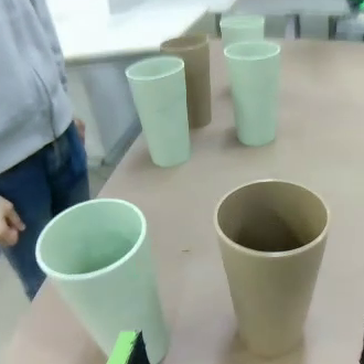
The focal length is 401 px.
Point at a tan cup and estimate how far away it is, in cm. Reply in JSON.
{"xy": [273, 263], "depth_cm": 26.8}
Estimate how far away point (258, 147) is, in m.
0.668
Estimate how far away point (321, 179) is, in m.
0.586
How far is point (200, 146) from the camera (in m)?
0.690
